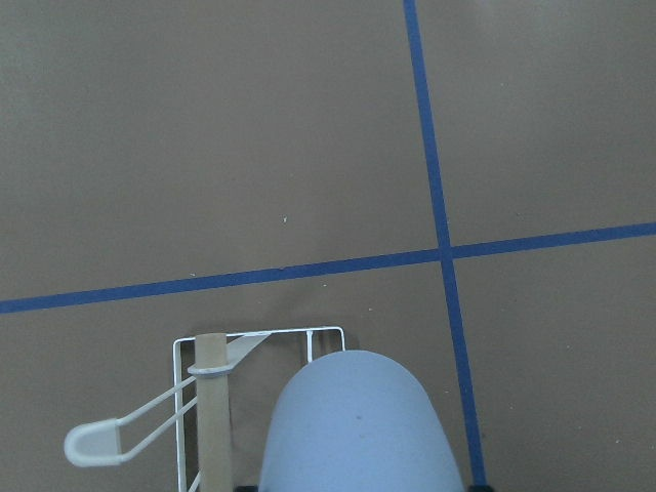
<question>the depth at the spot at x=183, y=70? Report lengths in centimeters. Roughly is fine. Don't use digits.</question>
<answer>forty centimetres</answer>
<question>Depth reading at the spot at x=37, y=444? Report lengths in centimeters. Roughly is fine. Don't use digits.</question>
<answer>thirty-eight centimetres</answer>
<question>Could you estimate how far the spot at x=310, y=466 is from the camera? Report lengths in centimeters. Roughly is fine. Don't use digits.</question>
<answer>thirteen centimetres</answer>
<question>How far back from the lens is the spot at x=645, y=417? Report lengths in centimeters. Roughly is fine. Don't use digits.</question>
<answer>thirty-seven centimetres</answer>
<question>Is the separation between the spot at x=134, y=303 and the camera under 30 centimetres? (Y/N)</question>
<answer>N</answer>
